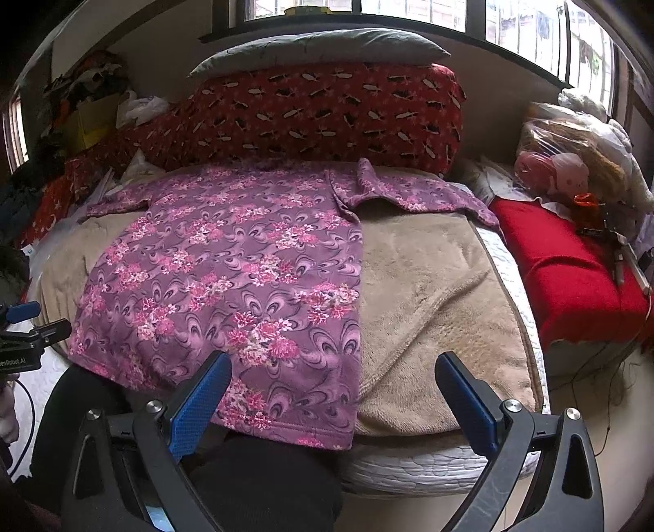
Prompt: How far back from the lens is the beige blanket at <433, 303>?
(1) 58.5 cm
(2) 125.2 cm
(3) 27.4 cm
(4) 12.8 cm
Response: (3)

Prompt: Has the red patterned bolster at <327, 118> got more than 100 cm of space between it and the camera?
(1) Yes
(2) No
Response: (2)

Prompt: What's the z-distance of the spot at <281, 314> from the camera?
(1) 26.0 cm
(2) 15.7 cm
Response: (1)

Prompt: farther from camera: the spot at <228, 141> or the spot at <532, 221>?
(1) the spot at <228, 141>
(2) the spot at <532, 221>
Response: (1)

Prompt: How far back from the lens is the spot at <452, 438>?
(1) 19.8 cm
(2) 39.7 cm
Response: (1)

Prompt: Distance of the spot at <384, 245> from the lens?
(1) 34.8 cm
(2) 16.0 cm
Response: (1)

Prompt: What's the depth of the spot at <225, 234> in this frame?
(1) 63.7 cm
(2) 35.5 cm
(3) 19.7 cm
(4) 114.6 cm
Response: (2)

